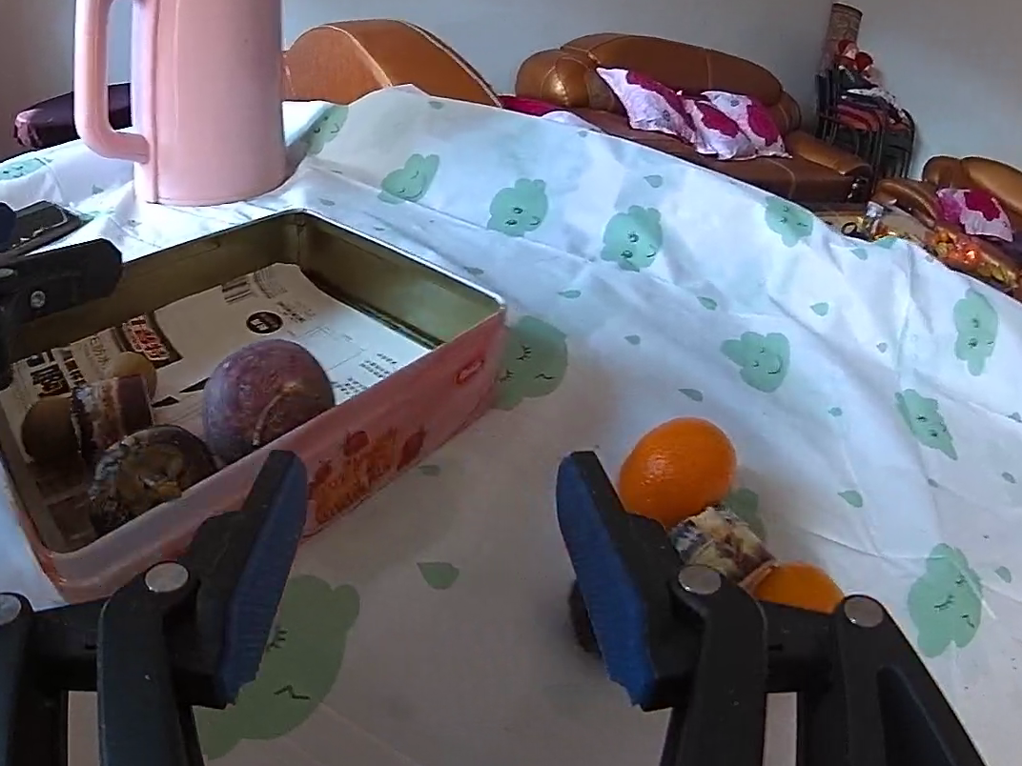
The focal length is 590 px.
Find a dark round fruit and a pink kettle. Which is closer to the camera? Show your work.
Dark round fruit: pixel (265, 390), depth ≈ 18.5 cm
Pink kettle: pixel (207, 3), depth ≈ 37.5 cm
Comparison: 18.5 < 37.5
Answer: dark round fruit
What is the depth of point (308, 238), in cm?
33.1
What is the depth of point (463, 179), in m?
0.465
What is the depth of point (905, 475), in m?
0.209
